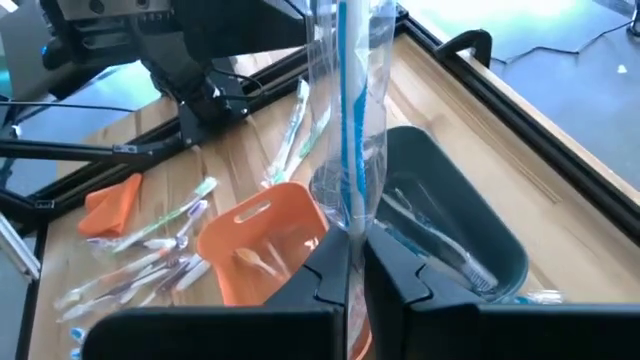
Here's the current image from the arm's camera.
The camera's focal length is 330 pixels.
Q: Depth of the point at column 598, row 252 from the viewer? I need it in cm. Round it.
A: Close to 32 cm.
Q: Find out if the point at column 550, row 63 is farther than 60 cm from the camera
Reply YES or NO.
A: YES.
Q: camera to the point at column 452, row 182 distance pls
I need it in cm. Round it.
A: I'd say 34 cm.
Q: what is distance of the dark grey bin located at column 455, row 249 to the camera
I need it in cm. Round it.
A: Close to 32 cm.
